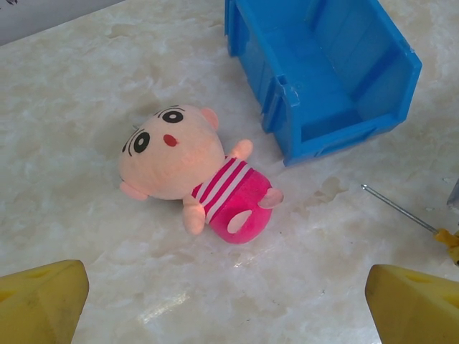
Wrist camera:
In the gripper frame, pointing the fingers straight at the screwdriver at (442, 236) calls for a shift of 24.3 cm right and 12.8 cm down.
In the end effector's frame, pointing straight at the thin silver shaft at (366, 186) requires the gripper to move down.
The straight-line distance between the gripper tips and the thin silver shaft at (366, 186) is 33.3 cm.
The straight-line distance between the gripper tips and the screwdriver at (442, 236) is 33.1 cm.
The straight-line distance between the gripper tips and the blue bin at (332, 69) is 41.2 cm.
